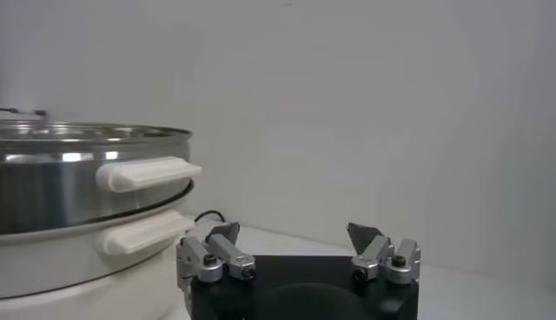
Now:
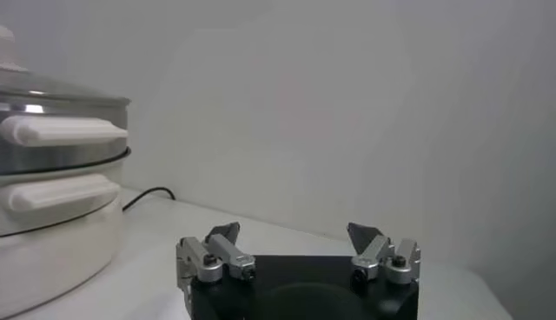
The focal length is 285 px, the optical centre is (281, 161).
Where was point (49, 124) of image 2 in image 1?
[138, 170]
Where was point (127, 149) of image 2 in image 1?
[190, 181]
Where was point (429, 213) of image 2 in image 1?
[502, 229]
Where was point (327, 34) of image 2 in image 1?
[375, 48]
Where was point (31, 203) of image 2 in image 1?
[125, 248]
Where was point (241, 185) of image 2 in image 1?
[293, 205]
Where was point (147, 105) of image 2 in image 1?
[194, 130]
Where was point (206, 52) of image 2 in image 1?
[251, 75]
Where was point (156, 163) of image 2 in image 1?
[206, 187]
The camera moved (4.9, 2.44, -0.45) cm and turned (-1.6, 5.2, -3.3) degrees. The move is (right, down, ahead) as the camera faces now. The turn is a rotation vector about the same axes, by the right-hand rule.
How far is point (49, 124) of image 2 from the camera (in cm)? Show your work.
In image 1: (138, 170)
Lens distortion: small
Corrected for the turn = (138, 170) rotated by (1.6, -5.2, 3.3) degrees = (104, 153)
Parallax in x = 104 - 49 = 55 px
Pixels from centre = 104 - 281 = -177 px
Depth = (focal length * move right - pixels from centre * move ahead) / parallax = (285 * 4.9 - (-177) * (-0.45)) / 55 = (1396.5 - 79.65) / 55 = 1316.85 / 55 = 23.9 cm
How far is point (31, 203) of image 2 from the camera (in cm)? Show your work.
In image 1: (125, 248)
Lens distortion: small
Corrected for the turn = (125, 248) rotated by (1.6, -5.2, 3.3) degrees = (86, 234)
Parallax in x = 86 - 31 = 55 px
Pixels from centre = 86 - 281 = -195 px
Depth = (focal length * move right - pixels from centre * move ahead) / parallax = (285 * 4.9 - (-195) * (-0.45)) / 55 = (1396.5 - 87.75) / 55 = 1308.75 / 55 = 23.8 cm
